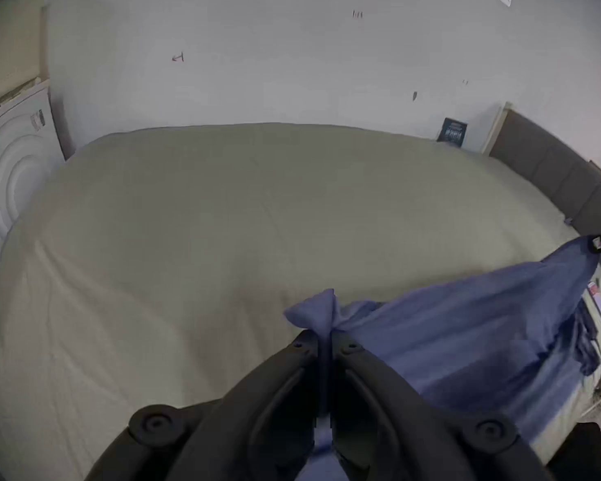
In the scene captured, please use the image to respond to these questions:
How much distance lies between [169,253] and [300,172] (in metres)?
0.336

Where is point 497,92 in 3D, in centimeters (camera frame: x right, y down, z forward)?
(101.7, -79.4, 74.8)

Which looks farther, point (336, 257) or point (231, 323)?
point (336, 257)

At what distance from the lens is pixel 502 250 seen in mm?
399

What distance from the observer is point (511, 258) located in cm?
38.3

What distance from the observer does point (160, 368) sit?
0.705ft

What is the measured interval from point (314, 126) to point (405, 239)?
604mm

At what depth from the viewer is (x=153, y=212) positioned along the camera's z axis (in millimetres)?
392

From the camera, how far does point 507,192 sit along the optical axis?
2.023 feet

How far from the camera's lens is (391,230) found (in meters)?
0.411

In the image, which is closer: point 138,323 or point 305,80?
point 138,323

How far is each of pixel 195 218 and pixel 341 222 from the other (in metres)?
0.263

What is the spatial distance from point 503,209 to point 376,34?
2.544 feet

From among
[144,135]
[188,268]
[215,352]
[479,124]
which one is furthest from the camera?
[479,124]

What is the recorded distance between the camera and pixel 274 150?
60.9 cm

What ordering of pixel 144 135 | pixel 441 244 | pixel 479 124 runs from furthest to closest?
pixel 479 124 → pixel 144 135 → pixel 441 244

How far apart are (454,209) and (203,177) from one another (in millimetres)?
608

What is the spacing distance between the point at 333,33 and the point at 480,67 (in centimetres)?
74.8

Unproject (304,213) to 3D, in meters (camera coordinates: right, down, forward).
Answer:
(0.007, -0.050, 0.422)

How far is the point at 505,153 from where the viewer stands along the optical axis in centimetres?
82.6

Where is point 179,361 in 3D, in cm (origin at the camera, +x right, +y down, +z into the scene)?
(-14.4, 13.9, 22.5)

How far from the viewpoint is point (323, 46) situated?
0.642 m

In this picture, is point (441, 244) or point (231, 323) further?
point (441, 244)
